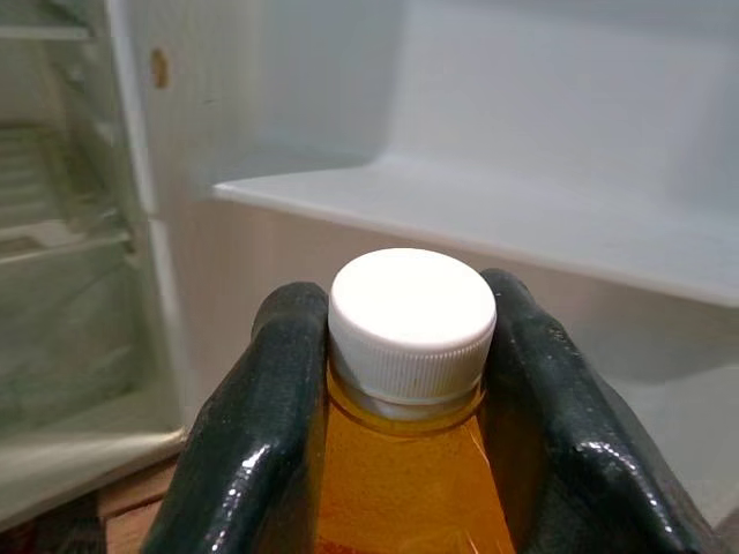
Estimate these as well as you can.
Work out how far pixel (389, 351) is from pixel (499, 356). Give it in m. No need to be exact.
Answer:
0.02m.
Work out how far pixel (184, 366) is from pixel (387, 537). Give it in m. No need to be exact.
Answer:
0.36m.
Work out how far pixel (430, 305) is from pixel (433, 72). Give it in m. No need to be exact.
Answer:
0.20m.
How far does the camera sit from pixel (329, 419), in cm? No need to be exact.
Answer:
8cm.
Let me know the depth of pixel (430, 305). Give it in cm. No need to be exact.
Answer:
7cm.
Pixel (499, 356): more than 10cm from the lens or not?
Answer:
No.
